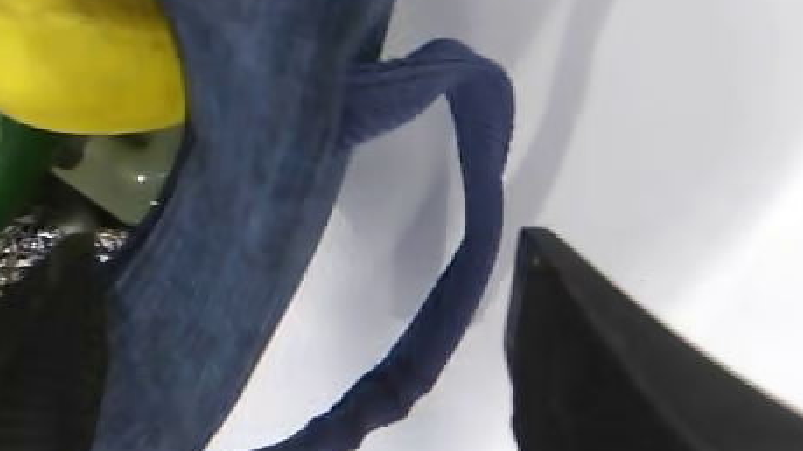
From the camera's perspective, does the hand sit right or left of the yellow lemon?
(1) right
(2) left
Answer:
(1)
Which way do you shift the gripper sideways to narrow the gap between it and the navy loop handle?
(1) left
(2) right
Answer:
(2)
Would advancing the gripper 2 inches along its pointing direction carry the fingertips beyond the point level with the navy loop handle?
(1) Yes
(2) No
Answer:
(1)
